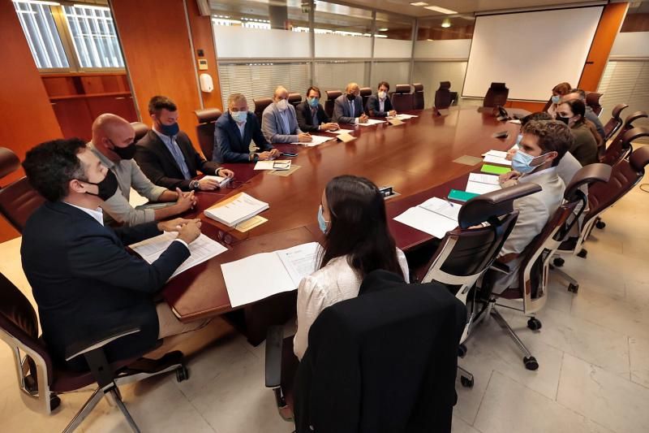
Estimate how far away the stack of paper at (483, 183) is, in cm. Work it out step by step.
Endpoints: (467, 182), (500, 187)
Actual size ≈ 24.7 cm
Size in pixels = √((500 − 467)² + (187 − 182)²) = 33 px
Focal length ≈ 310 px
Distance = focal length × actual size ÷ size in pixels = 310 × 24.7 ÷ 33 = 232.0 cm
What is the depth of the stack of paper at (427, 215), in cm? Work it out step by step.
Endpoints: (393, 219), (461, 205)
Actual size ≈ 39.3 cm
Size in pixels = √((461 − 393)² + (219 − 205)²) = 69 px
Distance = focal length × actual size ÷ size in pixels = 310 × 39.3 ÷ 69 = 176.6 cm
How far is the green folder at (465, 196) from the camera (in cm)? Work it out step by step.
Endpoints: (449, 191), (479, 195)
Actual size ≈ 19.3 cm
Size in pixels = √((479 − 449)² + (195 − 191)²) = 30 px
Distance = focal length × actual size ÷ size in pixels = 310 × 19.3 ÷ 30 = 199.4 cm
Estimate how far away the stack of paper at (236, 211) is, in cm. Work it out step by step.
Endpoints: (203, 212), (269, 205)
Actual size ≈ 37.6 cm
Size in pixels = √((269 − 203)² + (212 − 205)²) = 66 px
Distance = focal length × actual size ÷ size in pixels = 310 × 37.6 ÷ 66 = 176.6 cm
